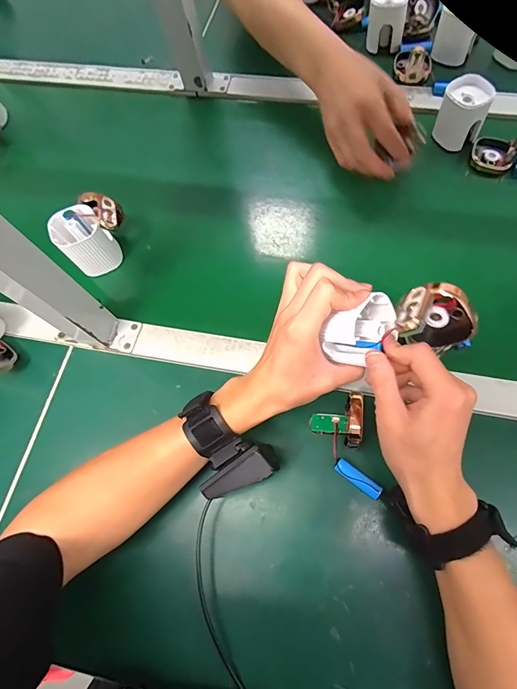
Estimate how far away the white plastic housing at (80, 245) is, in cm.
45.2
